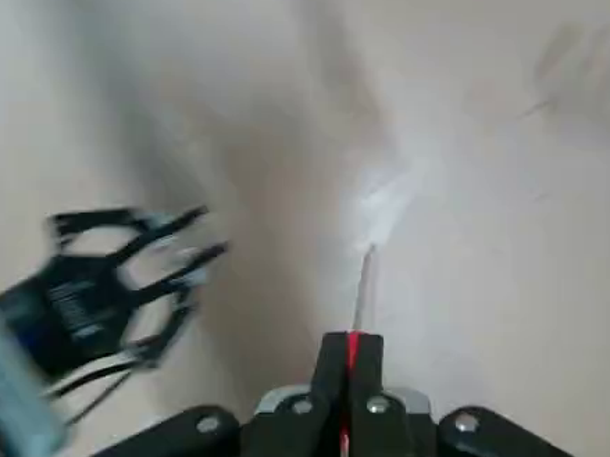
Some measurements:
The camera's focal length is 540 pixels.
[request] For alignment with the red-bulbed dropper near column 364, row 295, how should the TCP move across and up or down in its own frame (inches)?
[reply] 0.5 to the left; 4.2 down
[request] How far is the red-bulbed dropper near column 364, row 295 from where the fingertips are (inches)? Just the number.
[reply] 14.5
